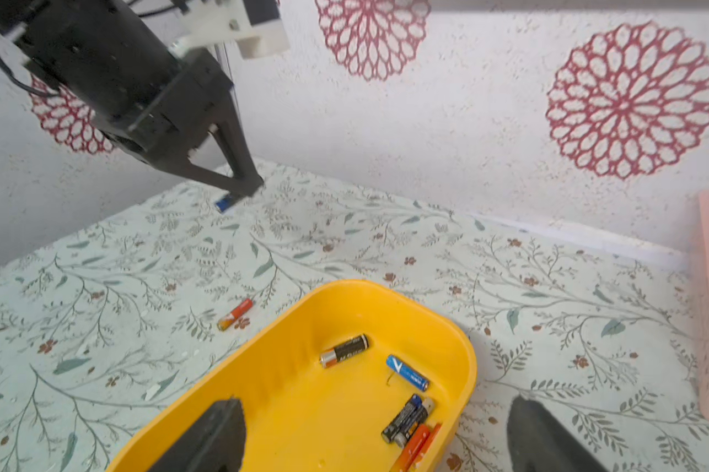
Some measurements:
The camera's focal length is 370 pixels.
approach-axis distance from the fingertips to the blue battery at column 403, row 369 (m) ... 0.18
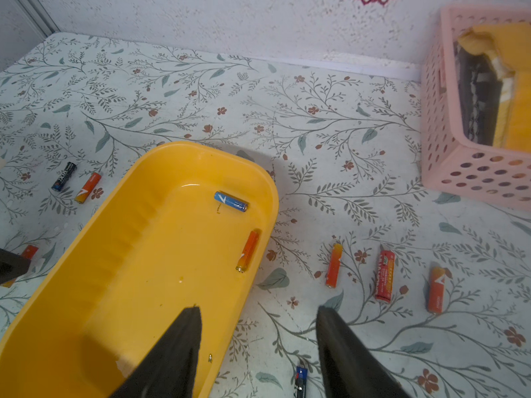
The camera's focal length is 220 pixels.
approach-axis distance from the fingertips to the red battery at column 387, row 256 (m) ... 0.12
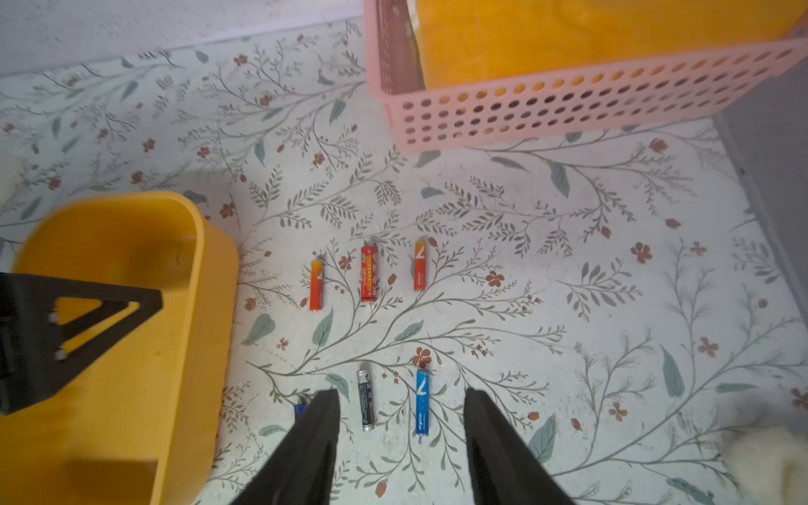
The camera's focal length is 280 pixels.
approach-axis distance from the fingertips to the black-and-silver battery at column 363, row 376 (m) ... 0.10
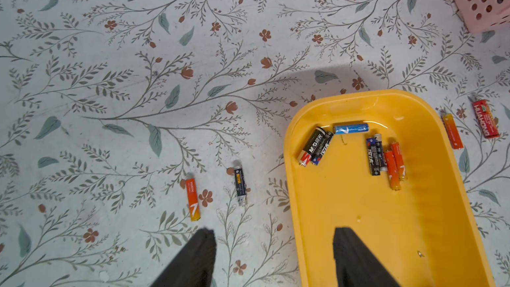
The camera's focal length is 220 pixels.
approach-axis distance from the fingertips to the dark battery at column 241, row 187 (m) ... 0.13
